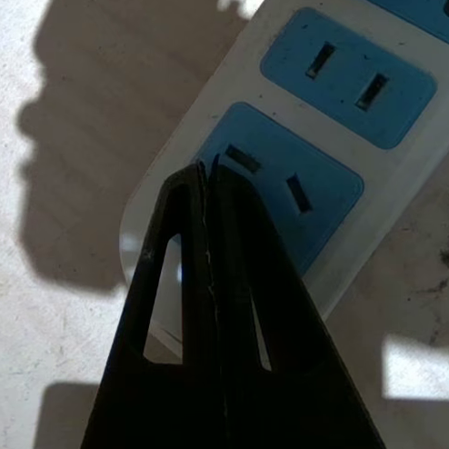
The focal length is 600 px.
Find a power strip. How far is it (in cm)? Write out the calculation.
Location: (346, 74)
Edges: (215, 73), (405, 206)
Span in the image = √((405 - 215)² + (206 - 73)²) = 232 px
True span ≈ 5.0 cm
Distance = focal length · true span / span in the image = 600 · 5.0 / 232 = 12.9 cm
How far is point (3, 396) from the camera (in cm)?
17.7
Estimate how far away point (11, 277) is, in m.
0.182
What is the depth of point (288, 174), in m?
0.125
